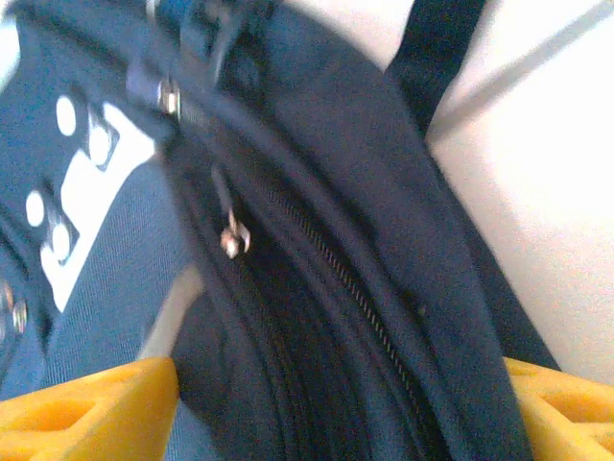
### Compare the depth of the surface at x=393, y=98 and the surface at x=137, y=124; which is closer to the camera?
The surface at x=393, y=98.

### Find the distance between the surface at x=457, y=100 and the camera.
Approximately 11.4 cm.

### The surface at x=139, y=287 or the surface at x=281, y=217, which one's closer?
The surface at x=281, y=217.

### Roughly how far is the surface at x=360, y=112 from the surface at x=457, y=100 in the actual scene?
Approximately 3.0 cm.

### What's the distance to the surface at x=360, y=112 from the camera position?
Approximately 11.1 cm.

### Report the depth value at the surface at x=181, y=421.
Approximately 9.6 cm.

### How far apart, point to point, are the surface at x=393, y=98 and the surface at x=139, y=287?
Approximately 10.9 cm.

